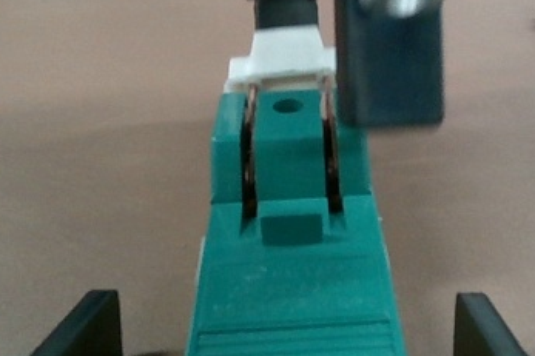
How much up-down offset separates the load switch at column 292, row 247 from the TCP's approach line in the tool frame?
In the tool frame, the up-or-down offset from the tool line to the load switch at column 292, row 247 is 1.2 inches up.
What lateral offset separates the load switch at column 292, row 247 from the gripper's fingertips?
The TCP must translate sideways to align with the load switch at column 292, row 247, by 0.1 inches to the right.
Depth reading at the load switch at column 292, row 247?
Relative to the camera, the load switch at column 292, row 247 sits at a depth of 5.5 inches.
